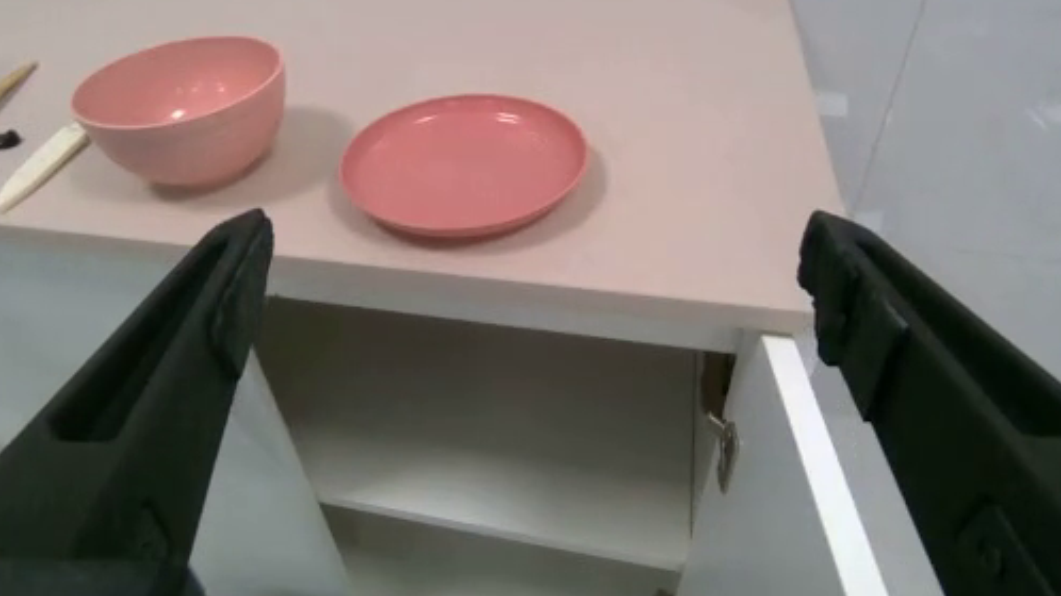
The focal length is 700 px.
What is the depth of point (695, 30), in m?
0.653
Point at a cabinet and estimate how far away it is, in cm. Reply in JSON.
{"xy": [497, 462], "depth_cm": 73.0}
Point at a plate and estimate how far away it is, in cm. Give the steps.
Pixel: (463, 162)
Endpoints: (339, 169), (586, 169)
Apparent span = 586 - 339 = 247 px
Actual span ≈ 17.0 cm
Depth = focal length * actual span / apparent span = 700 * 17.0 / 247 = 48.2 cm
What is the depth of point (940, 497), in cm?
8.7
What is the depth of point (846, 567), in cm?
29.0
